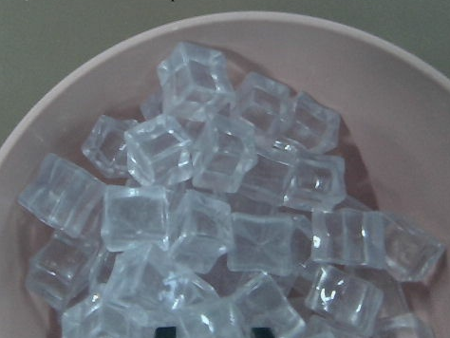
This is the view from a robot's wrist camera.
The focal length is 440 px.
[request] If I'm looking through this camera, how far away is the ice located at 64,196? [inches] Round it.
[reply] around 7 inches
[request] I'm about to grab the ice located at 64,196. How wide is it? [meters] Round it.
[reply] around 0.03 meters
